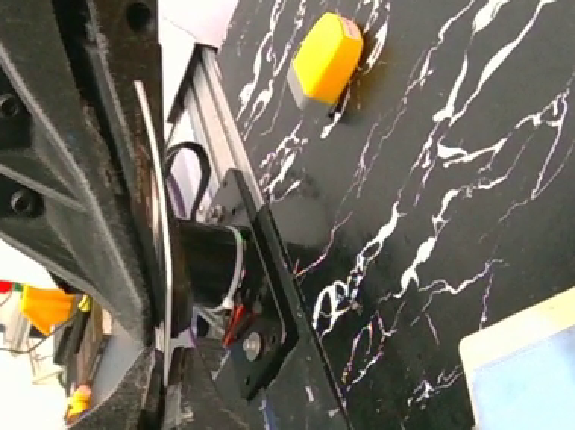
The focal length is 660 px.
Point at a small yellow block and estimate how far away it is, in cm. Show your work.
Position in the image: (326, 59)
Opposite edges: (301, 108), (348, 20)
Size in the image = sqrt((348 - 301)^2 + (108 - 20)^2) = 100 px
Real size: about 6.1 cm
Distance from the camera = focal length * real size / size in the image = 660 * 6.1 / 100 = 40.3 cm
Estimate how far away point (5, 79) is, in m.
0.177
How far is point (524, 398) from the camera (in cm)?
22.9
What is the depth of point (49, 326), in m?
1.027
